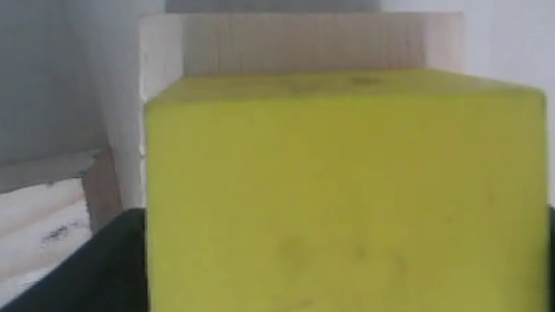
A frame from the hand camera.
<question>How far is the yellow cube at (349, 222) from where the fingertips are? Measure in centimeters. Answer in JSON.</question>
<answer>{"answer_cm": 3.4}</answer>
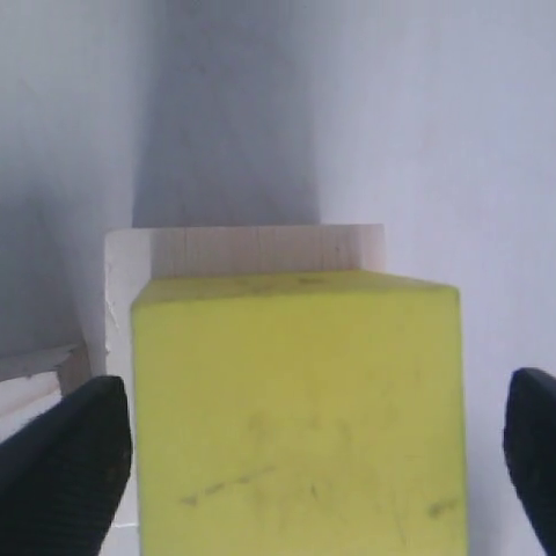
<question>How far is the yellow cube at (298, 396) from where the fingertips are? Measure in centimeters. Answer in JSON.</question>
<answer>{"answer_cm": 2.2}</answer>
